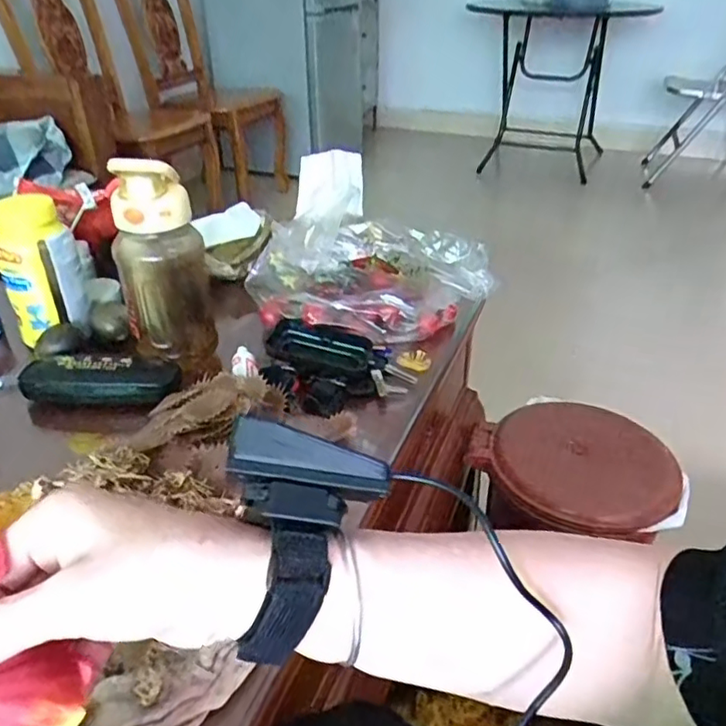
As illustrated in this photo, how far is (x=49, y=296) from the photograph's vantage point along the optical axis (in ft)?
2.205

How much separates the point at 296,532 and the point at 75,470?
280mm

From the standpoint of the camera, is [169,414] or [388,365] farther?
[388,365]

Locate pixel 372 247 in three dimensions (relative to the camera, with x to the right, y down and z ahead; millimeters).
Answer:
(12, -145, 779)

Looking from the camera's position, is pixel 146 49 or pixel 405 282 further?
pixel 146 49

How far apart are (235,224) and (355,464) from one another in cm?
68.3

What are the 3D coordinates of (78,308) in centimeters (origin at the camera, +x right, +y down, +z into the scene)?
(-32.1, -6.2, 70.0)

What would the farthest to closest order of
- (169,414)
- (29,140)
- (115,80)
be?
(115,80), (29,140), (169,414)

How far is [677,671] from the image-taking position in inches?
10.98

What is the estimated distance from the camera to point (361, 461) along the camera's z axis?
0.268 meters

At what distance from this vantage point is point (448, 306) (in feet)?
2.458

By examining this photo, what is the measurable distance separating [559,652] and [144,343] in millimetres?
526

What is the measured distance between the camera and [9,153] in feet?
4.921

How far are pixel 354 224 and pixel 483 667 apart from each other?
2.022 ft

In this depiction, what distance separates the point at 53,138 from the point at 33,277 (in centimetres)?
114.9

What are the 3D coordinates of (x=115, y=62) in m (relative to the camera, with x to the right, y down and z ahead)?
(-0.943, -1.147, 2.365)

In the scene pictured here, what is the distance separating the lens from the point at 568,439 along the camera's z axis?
878mm

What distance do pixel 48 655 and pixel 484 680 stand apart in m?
0.187

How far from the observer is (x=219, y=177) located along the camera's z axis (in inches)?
101.46

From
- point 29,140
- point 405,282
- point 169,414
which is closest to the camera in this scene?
point 169,414

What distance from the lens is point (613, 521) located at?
0.794 m

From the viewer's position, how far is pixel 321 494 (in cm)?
25.9

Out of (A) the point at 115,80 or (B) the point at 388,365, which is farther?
(A) the point at 115,80
